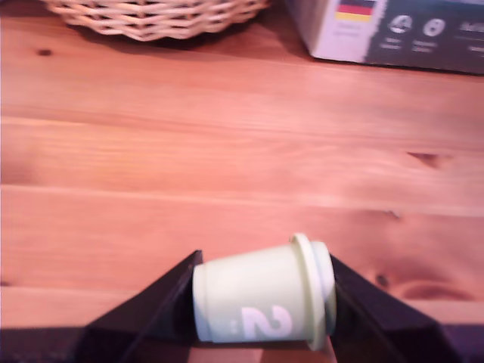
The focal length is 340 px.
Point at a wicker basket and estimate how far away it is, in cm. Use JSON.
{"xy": [151, 15], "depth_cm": 22.5}
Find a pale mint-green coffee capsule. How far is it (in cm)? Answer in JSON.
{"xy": [261, 296], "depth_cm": 10.2}
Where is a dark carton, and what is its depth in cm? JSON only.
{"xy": [401, 34], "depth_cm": 25.4}
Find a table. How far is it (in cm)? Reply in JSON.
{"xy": [227, 151], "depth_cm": 18.8}
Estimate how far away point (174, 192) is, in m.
0.164
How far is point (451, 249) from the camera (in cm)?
16.1
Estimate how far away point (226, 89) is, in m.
0.229
